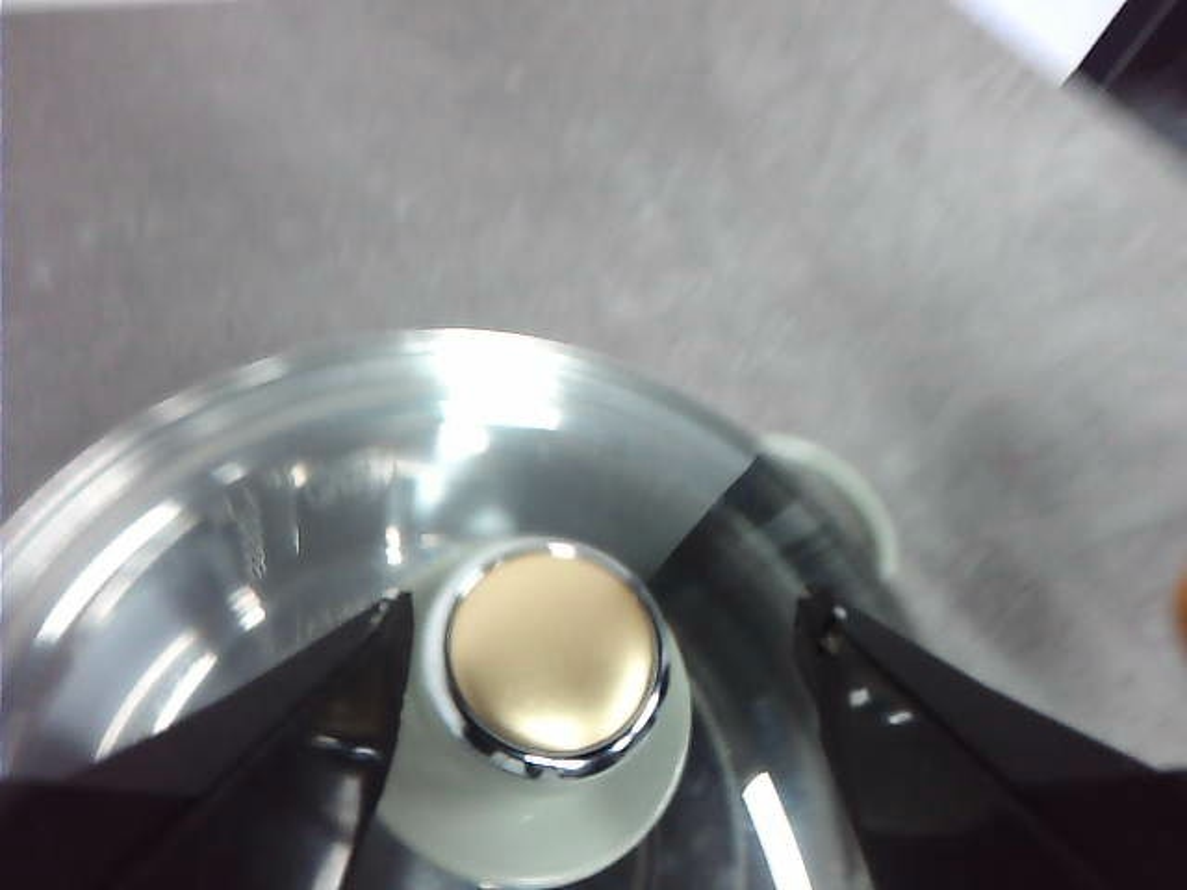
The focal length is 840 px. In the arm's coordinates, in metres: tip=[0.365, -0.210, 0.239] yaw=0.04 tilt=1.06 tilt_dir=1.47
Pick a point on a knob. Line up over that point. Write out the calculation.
Knob: at (553, 653)
Spot straight below the gripper: (571, 688)
Error right in the image ≈ -0.004 m
Error up in the image ≈ 0.007 m
Image right, in the arm's axes = (cos(yaw), sin(yaw)) = (cos(0.04), sin(0.04)) = (0.999, 0.040)
Image up, in the arm's axes = (-sin(yaw), cos(yaw)) = (-0.040, 0.999)
Move = error right * image right + error up * image up = -0.004 * (0.999, 0.040) + 0.007 * (-0.040, 0.999) = (-0.004, 0.007) m
New position = tip + move = (0.365, -0.210) + (-0.004, 0.007) = (0.361, -0.203) m
Distance to move = sqrt((-0.004)^2 + 0.007^2) = 0.008 m
Already lined up (within 0.02 m)? 0.008 < 0.02, so yes
